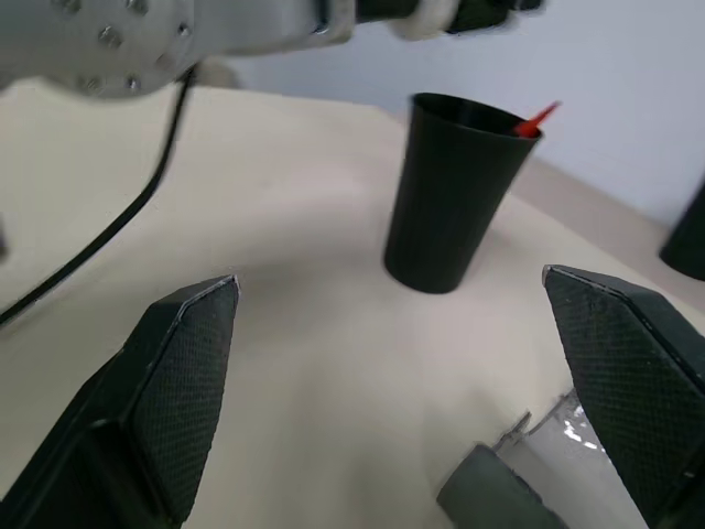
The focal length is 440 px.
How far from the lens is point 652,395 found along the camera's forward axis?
0.216 ft

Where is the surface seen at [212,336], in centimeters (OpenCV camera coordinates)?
(-2.6, 1.4, 8.3)

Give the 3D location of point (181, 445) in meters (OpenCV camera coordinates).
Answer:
(-0.026, 0.029, 0.068)

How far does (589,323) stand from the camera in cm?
8.3

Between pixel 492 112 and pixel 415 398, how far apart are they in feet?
0.636

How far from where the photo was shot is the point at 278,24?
0.142 meters

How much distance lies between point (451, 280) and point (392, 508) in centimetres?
16.1

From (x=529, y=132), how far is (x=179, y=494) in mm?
264

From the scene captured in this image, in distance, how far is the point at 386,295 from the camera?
278 mm

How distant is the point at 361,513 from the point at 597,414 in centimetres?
10.6

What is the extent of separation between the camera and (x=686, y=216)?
0.422 metres

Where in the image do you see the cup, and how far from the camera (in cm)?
(451, 197), 25.2 cm

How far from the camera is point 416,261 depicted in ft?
0.926

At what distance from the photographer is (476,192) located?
0.815ft

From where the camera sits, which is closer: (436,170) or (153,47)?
(153,47)

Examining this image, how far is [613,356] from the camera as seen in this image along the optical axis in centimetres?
7.5

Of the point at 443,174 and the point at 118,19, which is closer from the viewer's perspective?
the point at 118,19

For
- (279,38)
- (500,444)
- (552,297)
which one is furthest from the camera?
(500,444)
